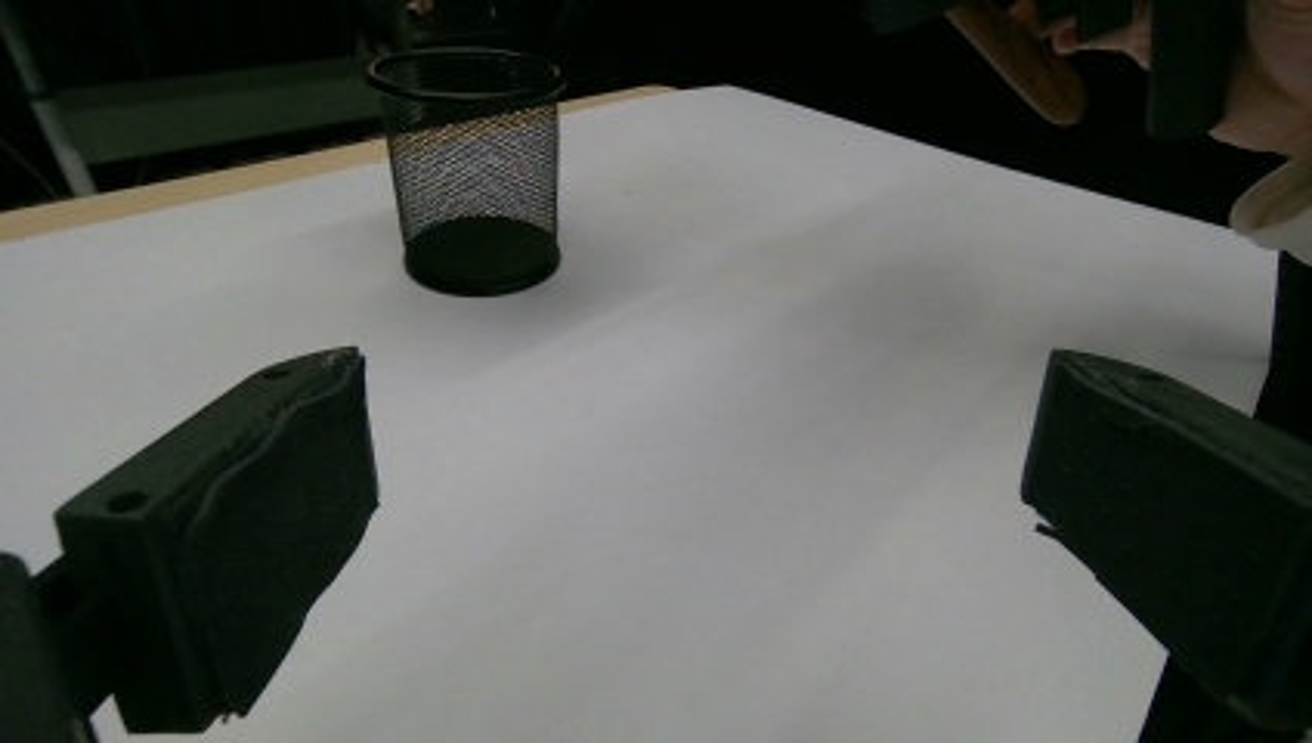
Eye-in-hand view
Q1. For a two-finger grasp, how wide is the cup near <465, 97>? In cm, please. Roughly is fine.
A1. 8 centimetres or so.

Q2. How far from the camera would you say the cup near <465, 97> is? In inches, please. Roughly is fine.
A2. It's roughly 11 inches from the lens.

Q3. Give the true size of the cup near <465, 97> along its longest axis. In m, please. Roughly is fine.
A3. Estimated 0.13 metres.

